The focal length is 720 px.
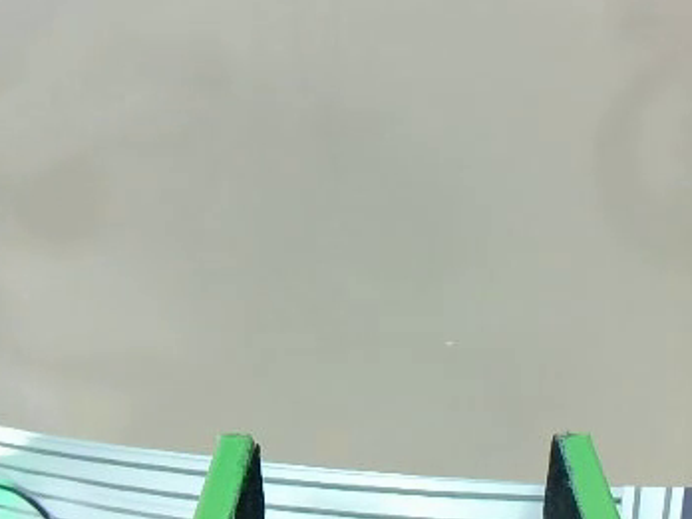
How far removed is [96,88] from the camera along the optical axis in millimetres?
566

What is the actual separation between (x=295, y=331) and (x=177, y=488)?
12.56 inches

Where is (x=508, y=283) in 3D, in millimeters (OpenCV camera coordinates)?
(113, 16, 494)

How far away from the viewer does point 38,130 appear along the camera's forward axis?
0.585m

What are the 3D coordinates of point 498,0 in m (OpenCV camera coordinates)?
(0.105, -0.182, 0.476)

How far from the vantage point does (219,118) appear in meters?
0.539

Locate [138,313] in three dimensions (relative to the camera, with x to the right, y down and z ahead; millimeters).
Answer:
(-171, 43, 575)

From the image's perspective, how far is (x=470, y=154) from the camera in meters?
0.492

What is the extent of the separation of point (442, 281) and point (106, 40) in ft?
1.105

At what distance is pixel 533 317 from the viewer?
492 mm

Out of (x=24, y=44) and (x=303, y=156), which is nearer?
(x=303, y=156)

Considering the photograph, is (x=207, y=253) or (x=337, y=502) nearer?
(x=207, y=253)

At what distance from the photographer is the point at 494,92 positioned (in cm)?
48.3

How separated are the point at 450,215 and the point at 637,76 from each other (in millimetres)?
164

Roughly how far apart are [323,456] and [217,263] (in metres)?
0.170

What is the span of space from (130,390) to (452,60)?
14.58 inches

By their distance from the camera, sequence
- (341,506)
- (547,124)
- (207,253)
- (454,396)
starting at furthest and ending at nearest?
(341,506) → (207,253) → (454,396) → (547,124)

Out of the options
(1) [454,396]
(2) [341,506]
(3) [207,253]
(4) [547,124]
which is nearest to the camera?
(4) [547,124]

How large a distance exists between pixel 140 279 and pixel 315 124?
0.191 metres

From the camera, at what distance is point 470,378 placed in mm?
508

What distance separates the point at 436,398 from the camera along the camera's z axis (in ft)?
1.693

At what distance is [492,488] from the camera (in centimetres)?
64.9
